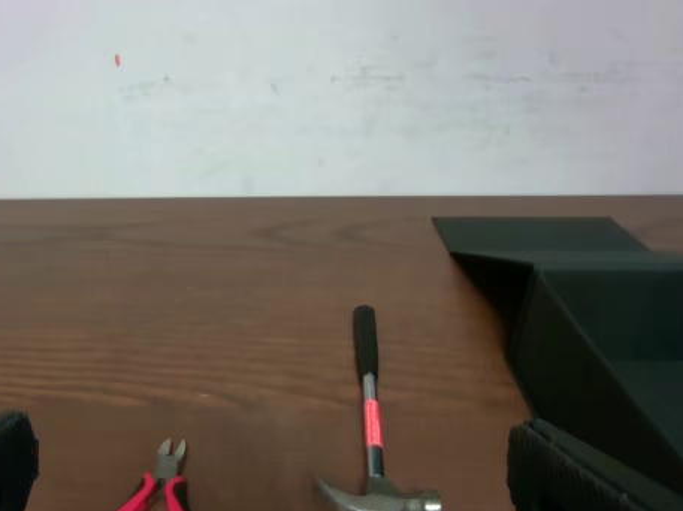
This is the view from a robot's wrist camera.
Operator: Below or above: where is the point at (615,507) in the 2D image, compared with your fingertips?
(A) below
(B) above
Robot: (A)
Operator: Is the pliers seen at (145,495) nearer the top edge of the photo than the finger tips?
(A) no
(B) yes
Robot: (A)
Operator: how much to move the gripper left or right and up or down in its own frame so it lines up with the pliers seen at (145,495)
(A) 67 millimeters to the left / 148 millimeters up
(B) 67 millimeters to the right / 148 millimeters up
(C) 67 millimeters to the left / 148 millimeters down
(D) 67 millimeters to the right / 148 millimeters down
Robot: (C)
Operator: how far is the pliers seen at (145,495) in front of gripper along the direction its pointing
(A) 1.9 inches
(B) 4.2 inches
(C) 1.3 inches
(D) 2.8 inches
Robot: (B)
